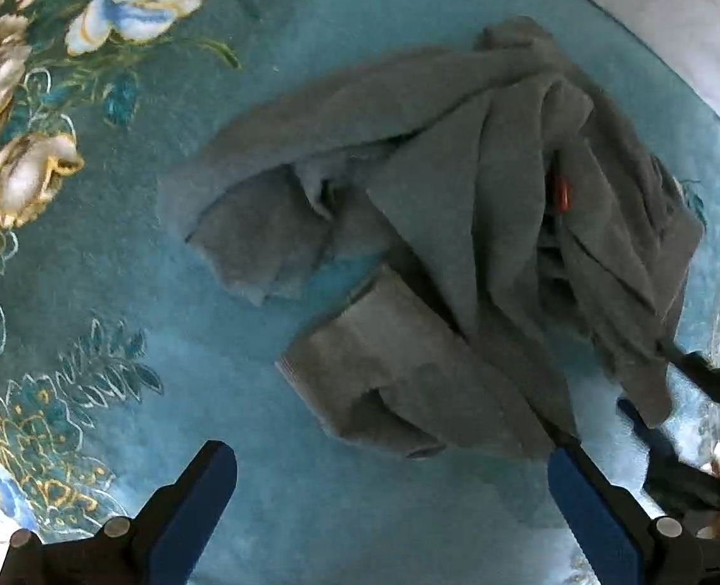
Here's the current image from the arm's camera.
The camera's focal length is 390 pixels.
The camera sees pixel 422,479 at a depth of 25.8cm.
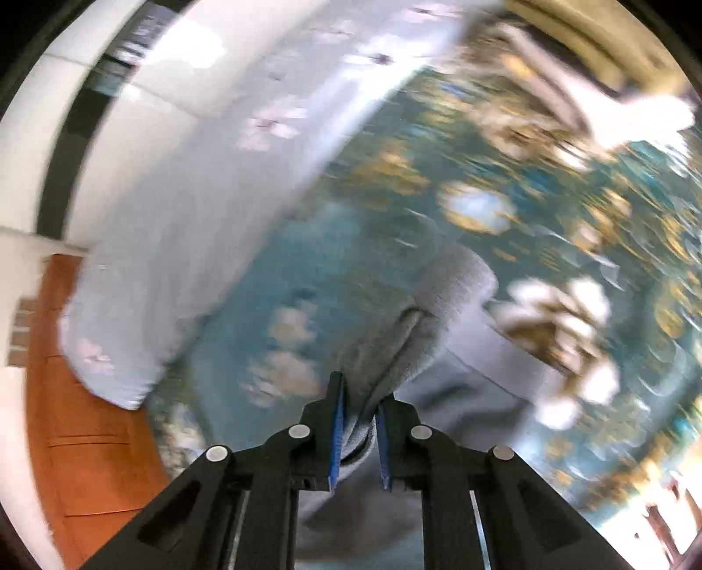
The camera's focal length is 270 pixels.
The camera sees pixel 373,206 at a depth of 35.3cm.
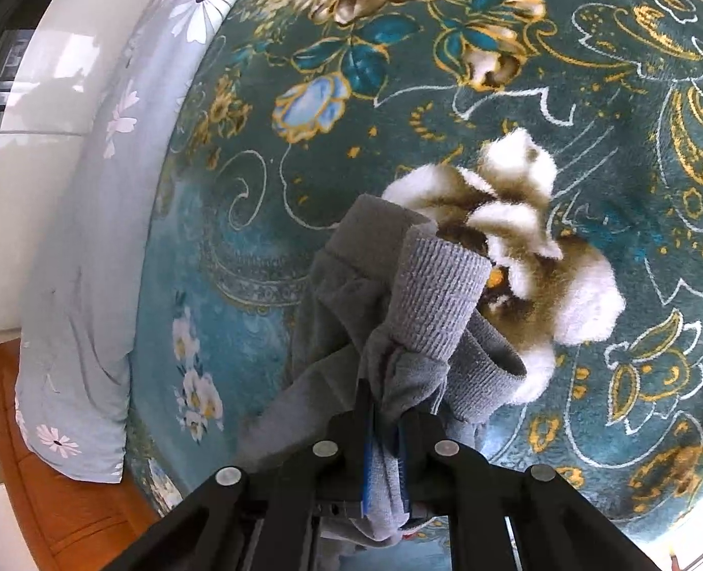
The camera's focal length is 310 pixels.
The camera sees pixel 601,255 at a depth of 13.3cm.
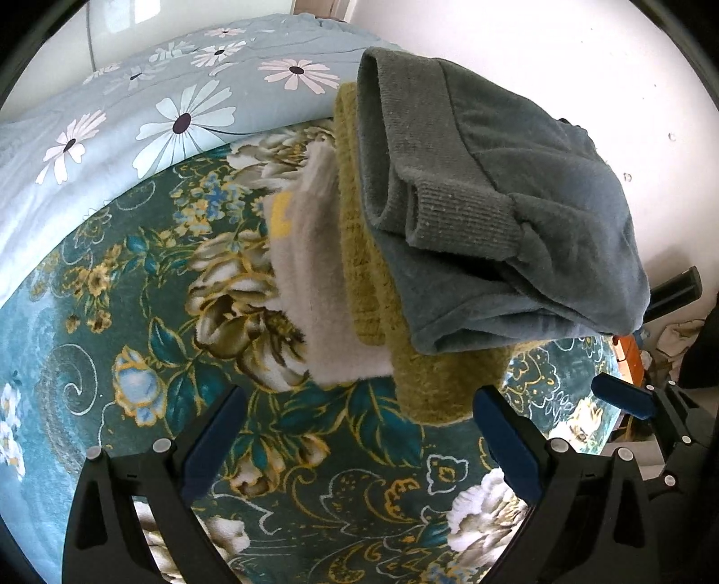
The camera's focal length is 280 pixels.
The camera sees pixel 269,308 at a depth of 26.8cm.
